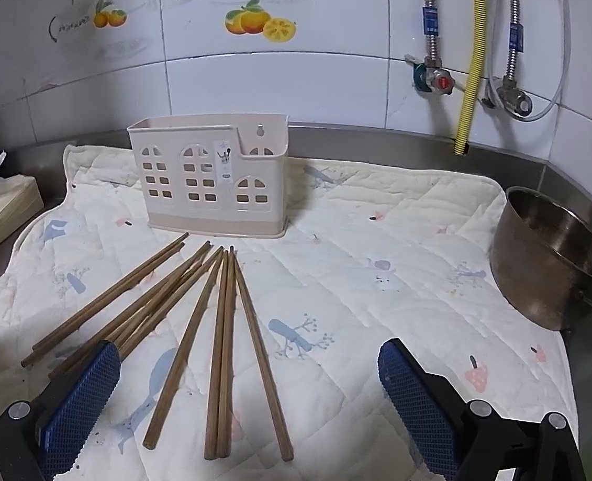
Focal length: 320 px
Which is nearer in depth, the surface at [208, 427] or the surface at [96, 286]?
surface at [208, 427]

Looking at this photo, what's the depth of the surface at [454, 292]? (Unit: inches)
12.8

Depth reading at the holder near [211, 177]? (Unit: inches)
14.1

